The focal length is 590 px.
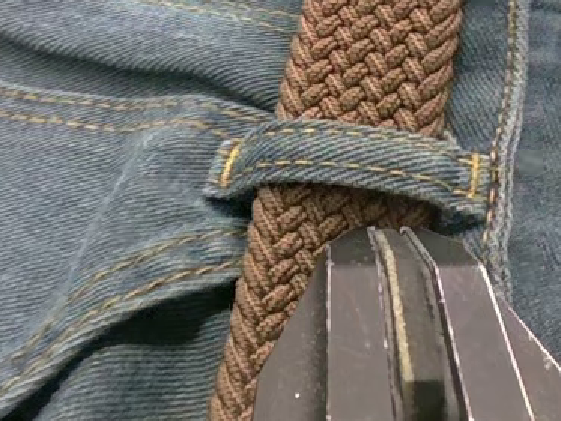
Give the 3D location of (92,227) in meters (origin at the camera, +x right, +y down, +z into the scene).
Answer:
(-0.036, 0.004, 0.120)

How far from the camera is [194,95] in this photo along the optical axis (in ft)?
0.425

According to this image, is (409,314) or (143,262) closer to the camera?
(409,314)

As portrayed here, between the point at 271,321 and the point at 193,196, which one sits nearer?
the point at 271,321

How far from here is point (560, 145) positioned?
10.9cm

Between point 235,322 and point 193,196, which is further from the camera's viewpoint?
point 193,196

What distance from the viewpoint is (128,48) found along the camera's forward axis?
138mm

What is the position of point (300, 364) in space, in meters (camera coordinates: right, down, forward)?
(0.002, 0.016, 0.061)

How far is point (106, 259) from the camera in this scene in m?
0.111

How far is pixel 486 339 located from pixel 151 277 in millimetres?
62

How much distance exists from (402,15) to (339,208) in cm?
3.8

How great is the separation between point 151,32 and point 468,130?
7.5 centimetres

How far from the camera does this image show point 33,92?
0.142 meters

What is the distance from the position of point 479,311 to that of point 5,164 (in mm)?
110

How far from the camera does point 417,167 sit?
0.090 metres

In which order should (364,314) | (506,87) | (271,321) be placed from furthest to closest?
1. (506,87)
2. (271,321)
3. (364,314)

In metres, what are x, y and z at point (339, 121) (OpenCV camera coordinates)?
(0.010, -0.015, 0.099)

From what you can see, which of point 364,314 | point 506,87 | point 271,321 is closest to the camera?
point 364,314

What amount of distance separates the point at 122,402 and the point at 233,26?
0.274 ft

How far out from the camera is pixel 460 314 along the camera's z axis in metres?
0.062

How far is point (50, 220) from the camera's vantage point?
4.91 inches

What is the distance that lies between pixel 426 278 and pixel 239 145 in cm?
5.3

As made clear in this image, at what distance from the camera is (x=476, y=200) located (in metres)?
0.090
